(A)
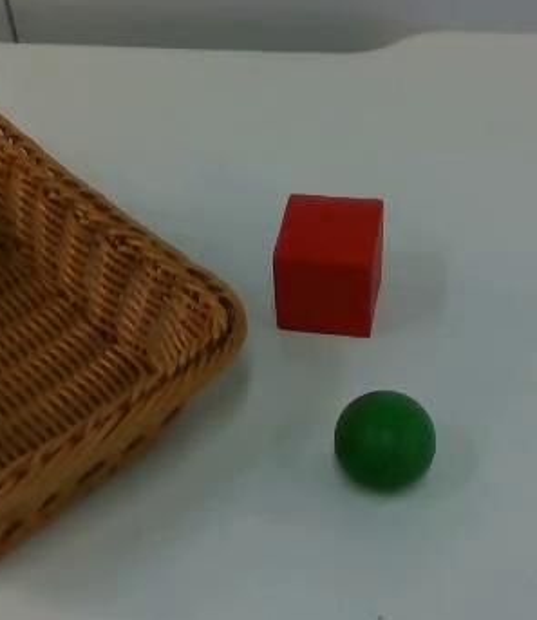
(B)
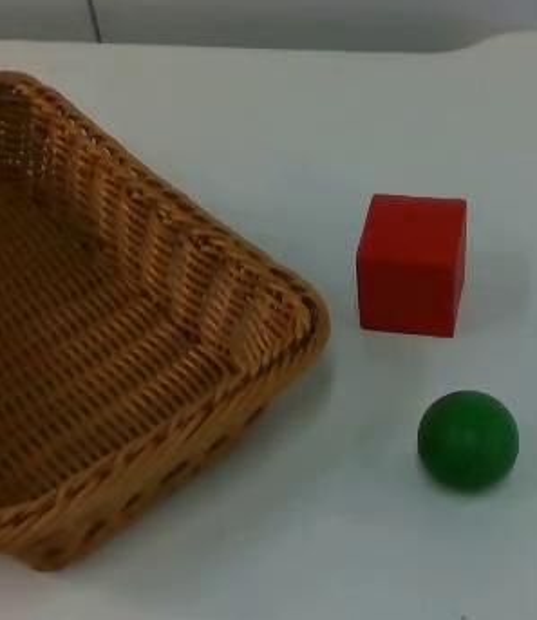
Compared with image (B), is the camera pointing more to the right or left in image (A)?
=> Right.
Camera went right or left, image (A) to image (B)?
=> Left.
